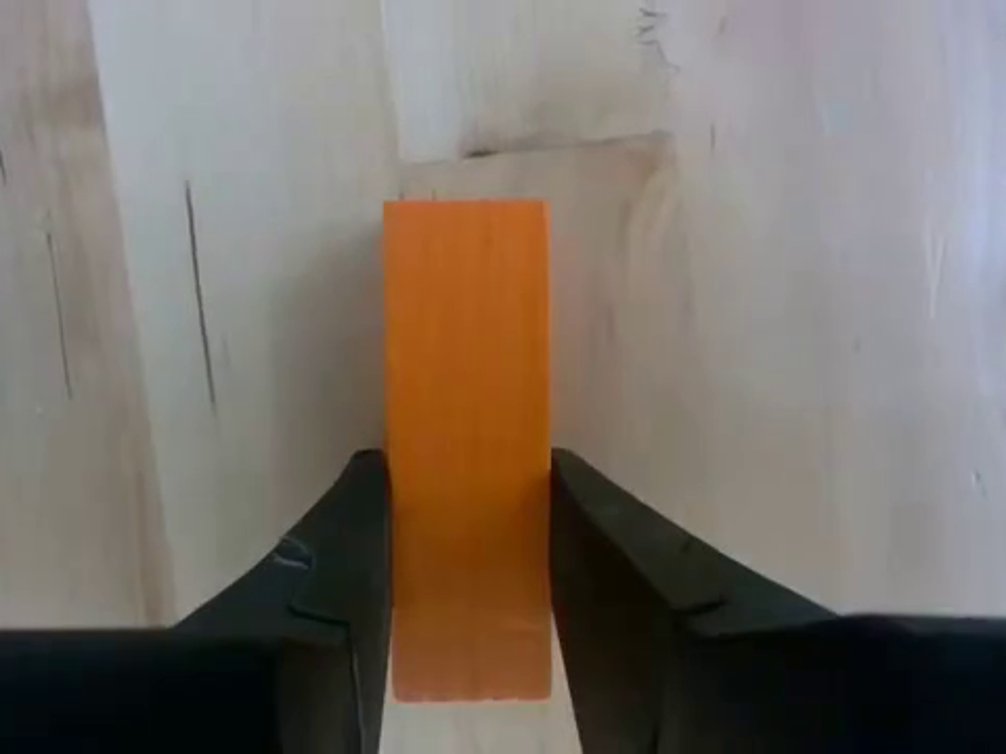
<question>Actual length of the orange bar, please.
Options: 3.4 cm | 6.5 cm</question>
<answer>6.5 cm</answer>
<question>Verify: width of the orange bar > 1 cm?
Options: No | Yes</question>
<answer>Yes</answer>
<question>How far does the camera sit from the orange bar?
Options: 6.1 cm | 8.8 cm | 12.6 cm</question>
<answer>8.8 cm</answer>
